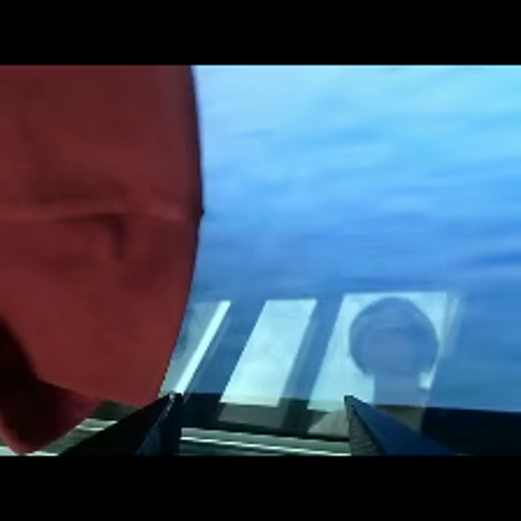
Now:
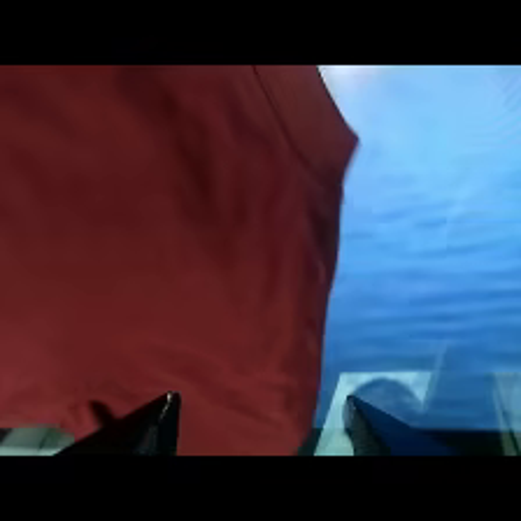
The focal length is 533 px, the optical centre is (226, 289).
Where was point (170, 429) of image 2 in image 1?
on the gripper
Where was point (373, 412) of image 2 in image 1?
on the gripper
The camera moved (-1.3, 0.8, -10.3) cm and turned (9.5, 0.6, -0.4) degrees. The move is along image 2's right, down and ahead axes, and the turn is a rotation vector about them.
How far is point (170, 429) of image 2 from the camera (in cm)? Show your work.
Same point in image 1: it moves with the camera, so can't triangulate
Depth ~ 18.3 cm
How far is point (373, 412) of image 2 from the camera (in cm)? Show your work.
Same point in image 1: it moves with the camera, so can't triangulate
Depth ~ 17.1 cm
